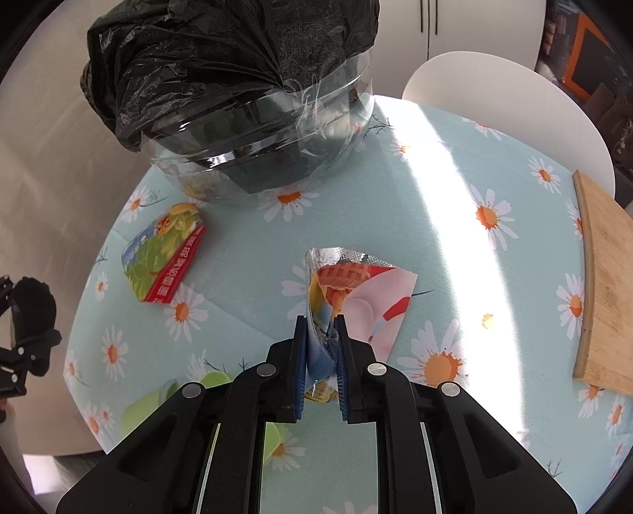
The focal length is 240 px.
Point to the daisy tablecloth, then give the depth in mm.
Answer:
(443, 166), 200 mm

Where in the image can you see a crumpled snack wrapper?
[368,293]

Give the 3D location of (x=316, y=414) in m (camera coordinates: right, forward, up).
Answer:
(0.001, 0.147, -0.106)

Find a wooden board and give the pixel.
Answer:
(605, 285)

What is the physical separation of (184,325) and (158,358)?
0.157 ft

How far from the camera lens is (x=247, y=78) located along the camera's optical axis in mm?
84

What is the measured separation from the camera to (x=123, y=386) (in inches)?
7.08

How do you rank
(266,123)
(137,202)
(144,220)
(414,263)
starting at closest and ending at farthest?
(266,123), (414,263), (144,220), (137,202)

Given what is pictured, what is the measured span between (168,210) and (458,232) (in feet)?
0.914

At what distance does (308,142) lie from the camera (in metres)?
0.152

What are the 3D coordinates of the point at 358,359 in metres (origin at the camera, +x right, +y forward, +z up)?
(0.016, 0.085, -0.036)

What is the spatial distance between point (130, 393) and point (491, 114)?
57.4 cm

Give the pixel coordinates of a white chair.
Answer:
[495, 91]

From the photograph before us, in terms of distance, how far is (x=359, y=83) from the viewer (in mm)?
142

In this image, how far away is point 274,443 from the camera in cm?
11.2

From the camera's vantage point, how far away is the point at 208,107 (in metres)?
0.098

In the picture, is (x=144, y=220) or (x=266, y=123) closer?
(x=266, y=123)

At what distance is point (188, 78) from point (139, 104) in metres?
0.028

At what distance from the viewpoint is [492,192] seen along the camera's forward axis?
0.180 metres

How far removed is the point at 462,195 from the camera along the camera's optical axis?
7.30 inches
